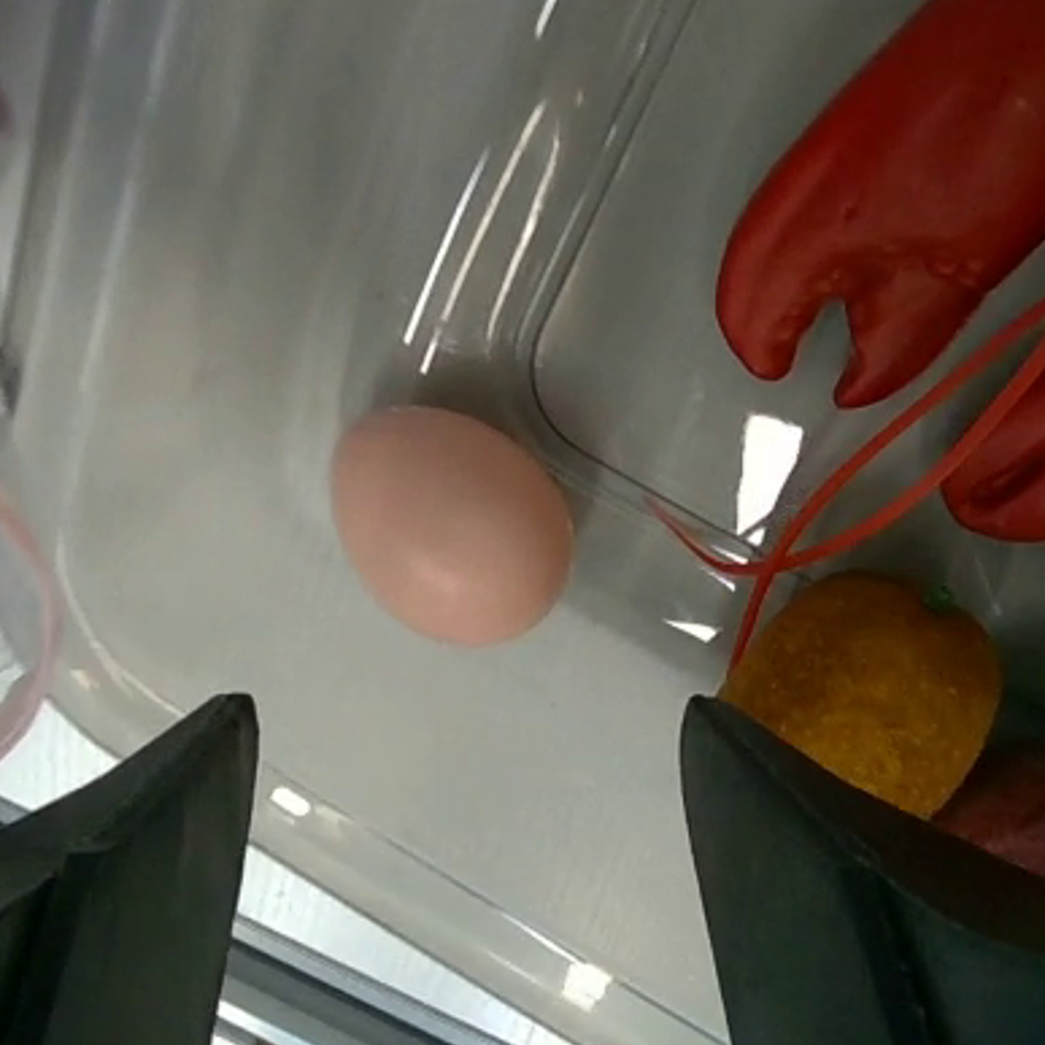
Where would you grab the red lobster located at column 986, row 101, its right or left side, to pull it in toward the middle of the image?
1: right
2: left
2: left
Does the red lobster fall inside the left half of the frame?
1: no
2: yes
1: no
